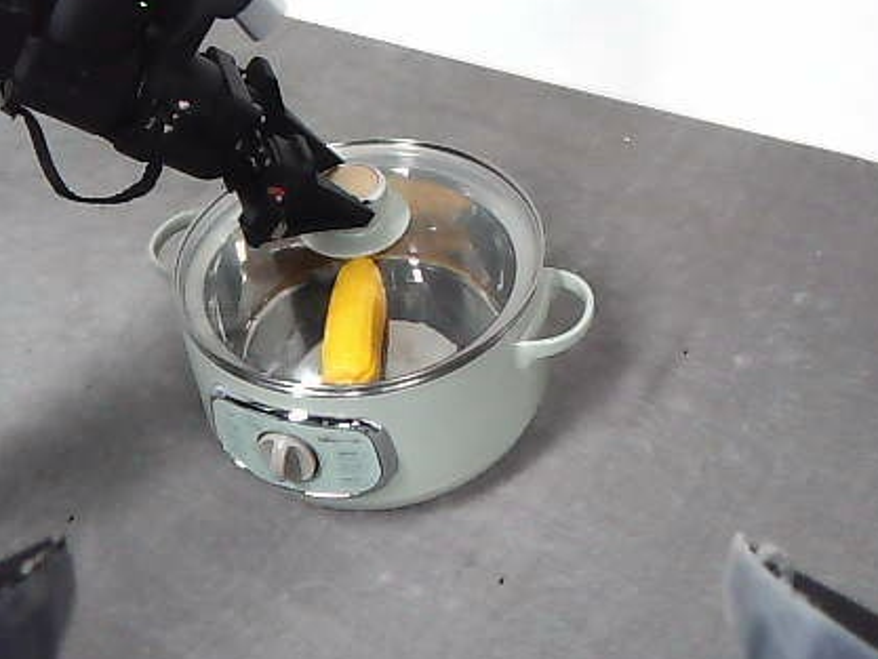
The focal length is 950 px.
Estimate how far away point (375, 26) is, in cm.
102.0
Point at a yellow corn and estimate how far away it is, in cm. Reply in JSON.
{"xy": [356, 310], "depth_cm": 63.8}
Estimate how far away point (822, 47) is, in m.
0.791
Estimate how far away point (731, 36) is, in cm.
82.6
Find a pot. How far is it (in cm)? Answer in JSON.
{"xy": [390, 443], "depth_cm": 55.2}
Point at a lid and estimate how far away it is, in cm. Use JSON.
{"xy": [460, 270], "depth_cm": 67.2}
